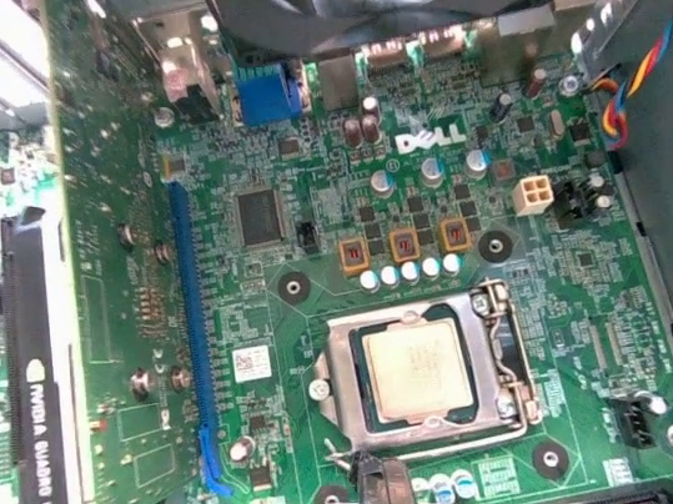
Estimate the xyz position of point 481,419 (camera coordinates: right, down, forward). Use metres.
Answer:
(0.048, 0.056, 0.161)

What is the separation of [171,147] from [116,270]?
0.082 metres

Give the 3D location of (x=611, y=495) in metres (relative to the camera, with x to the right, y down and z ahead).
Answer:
(0.089, 0.079, 0.152)

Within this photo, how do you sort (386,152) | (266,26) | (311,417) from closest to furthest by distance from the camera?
1. (266,26)
2. (311,417)
3. (386,152)

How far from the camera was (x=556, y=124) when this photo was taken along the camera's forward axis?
18.5cm

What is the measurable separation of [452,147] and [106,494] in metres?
0.156

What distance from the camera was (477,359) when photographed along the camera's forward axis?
0.541 ft

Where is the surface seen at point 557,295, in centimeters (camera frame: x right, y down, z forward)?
(7.9, 1.5, 17.3)

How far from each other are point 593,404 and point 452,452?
2.01 inches

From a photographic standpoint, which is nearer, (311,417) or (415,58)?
(311,417)

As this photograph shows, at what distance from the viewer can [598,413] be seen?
0.533 feet

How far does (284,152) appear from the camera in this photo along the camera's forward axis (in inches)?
7.59

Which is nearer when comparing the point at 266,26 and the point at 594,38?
the point at 266,26

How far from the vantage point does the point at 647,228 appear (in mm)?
182

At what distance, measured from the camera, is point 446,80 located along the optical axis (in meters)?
0.195

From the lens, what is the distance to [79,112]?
132 millimetres

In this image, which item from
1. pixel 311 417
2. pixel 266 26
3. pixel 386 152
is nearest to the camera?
pixel 266 26

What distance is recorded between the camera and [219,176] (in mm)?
194

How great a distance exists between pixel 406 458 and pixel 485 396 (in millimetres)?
33

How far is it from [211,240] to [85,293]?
75mm

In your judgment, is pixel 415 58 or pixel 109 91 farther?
pixel 415 58

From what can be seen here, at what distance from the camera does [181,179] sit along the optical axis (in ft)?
0.641

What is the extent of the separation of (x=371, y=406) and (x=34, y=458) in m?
0.097
